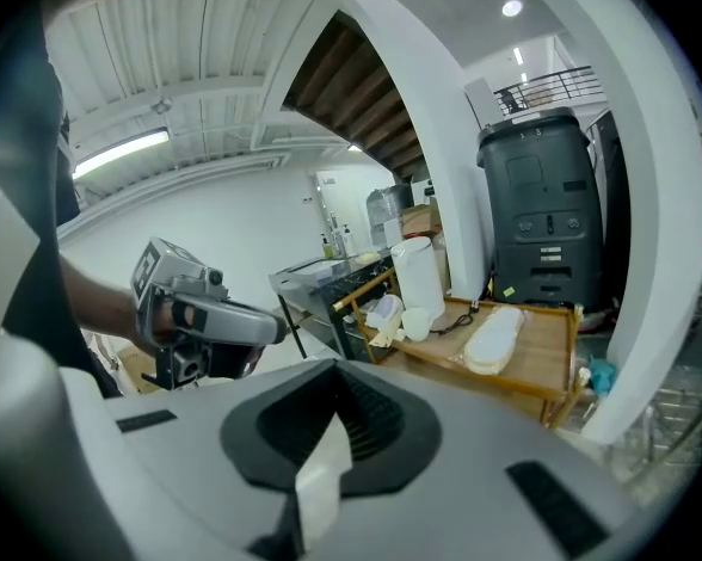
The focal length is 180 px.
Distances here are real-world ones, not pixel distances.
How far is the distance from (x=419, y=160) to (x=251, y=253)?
10.141 ft

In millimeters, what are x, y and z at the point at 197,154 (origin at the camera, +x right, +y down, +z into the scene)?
(-2283, -1897, 1828)

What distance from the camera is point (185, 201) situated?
6.785 feet

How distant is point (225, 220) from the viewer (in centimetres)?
245.5

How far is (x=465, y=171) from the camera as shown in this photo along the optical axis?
869 mm

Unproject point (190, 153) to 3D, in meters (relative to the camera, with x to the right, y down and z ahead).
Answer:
(-2.323, -1.861, 1.717)

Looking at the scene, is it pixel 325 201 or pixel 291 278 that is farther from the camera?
pixel 325 201

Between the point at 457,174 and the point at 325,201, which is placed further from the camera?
the point at 325,201

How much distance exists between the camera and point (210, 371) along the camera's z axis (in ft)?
0.540

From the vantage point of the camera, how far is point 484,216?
3.483 ft

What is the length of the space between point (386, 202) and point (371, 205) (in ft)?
0.769

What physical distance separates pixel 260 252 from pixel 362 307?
265.1 centimetres

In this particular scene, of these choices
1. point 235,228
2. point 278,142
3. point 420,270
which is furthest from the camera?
point 235,228

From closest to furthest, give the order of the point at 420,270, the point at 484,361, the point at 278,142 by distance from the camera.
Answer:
the point at 484,361
the point at 420,270
the point at 278,142

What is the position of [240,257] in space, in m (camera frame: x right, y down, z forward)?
(-1.790, -0.375, 2.628)

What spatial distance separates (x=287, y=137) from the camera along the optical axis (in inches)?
85.90

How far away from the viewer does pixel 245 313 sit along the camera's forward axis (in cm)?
13.5

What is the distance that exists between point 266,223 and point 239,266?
86.5cm

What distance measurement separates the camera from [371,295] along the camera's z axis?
2.498 ft

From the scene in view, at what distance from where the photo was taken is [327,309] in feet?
2.117

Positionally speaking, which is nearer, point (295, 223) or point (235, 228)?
point (235, 228)

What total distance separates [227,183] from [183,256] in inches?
130.80

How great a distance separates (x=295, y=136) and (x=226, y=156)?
1.212 metres
